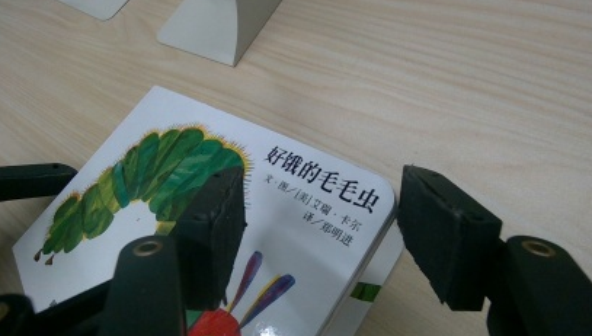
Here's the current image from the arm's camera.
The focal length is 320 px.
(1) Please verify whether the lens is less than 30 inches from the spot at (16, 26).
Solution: yes
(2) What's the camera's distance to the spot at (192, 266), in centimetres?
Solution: about 7 centimetres
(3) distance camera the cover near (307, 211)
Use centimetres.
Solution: about 11 centimetres
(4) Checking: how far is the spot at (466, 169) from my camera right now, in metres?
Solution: about 0.16 metres
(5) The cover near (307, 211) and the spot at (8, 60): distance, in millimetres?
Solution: about 336 millimetres
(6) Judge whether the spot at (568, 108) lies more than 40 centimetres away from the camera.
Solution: no
